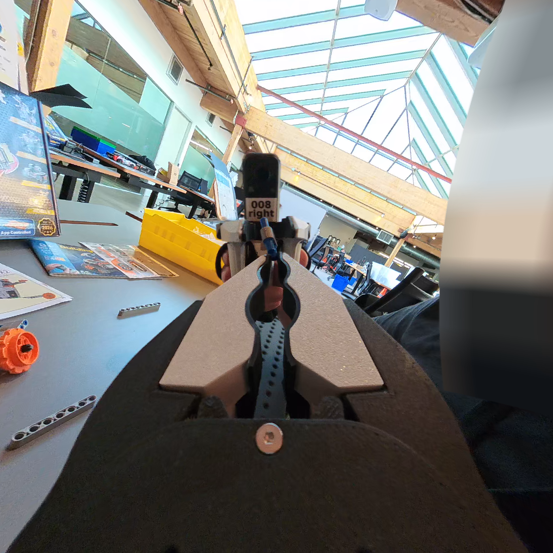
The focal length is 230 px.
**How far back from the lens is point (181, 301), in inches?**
It's roughly 18.2 inches from the lens.

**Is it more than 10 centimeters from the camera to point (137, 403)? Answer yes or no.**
no

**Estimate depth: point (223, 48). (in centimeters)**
It's 439.2 centimeters away.

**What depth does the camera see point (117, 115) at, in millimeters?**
That's 4553 millimeters.

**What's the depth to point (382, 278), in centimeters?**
Maybe 443.0 centimeters.

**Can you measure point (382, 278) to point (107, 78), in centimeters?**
Straight line: 615.5 centimeters.

